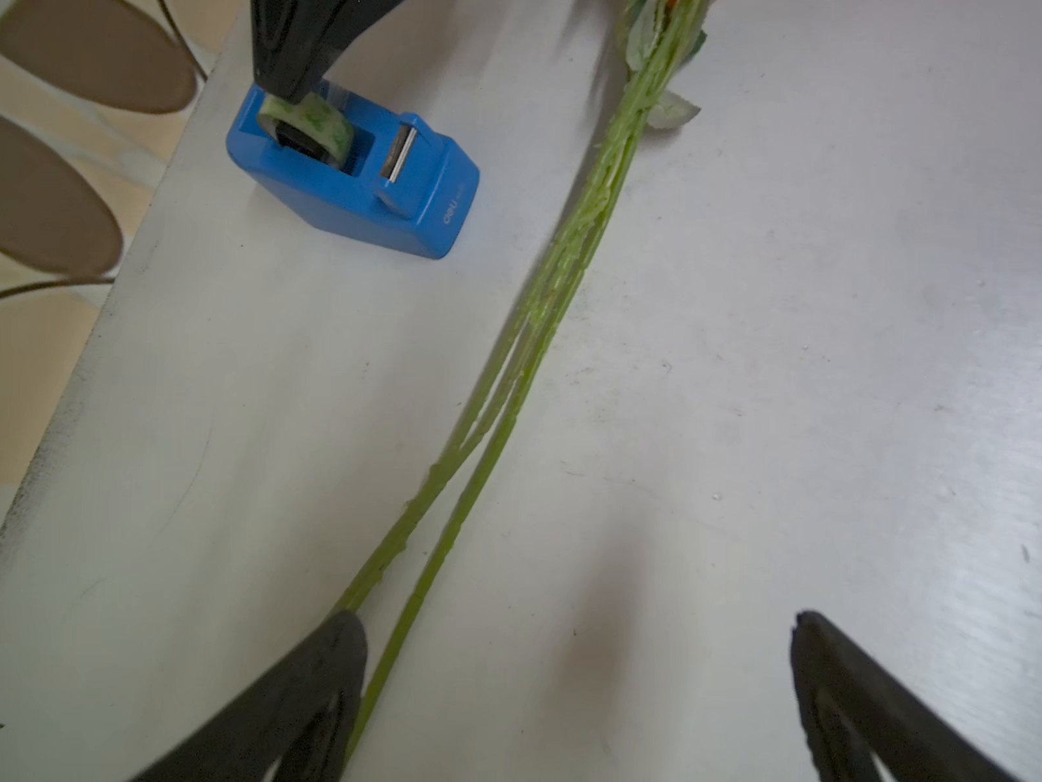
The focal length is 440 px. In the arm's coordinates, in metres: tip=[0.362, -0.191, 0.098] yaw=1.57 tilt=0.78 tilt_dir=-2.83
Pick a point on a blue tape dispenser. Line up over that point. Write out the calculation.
Blue tape dispenser: pixel (392, 197)
Going straight down, the gripper lands at: (640, 584)
Offset right in the image: about -0.097 m
Offset up in the image: about 0.153 m
Image right, in the arm's axes = (cos(yaw), sin(yaw)) = (cos(1.57), sin(1.57)) = (0.001, 1.000)
Image up, in the arm's axes = (-sin(yaw), cos(yaw)) = (-1.000, 0.001)
Move = offset right * image right + offset up * image up = -0.097 * (0.001, 1.000) + 0.153 * (-1.000, 0.001) = (-0.153, -0.097) m
Target = tip + move = (0.362, -0.191) + (-0.153, -0.097) = (0.209, -0.288) m
Length of the move = sqrt((-0.153)^2 + (-0.097)^2) = 0.181 m
Lined up already (within 0.02 m)? 0.181 >= 0.02, so no
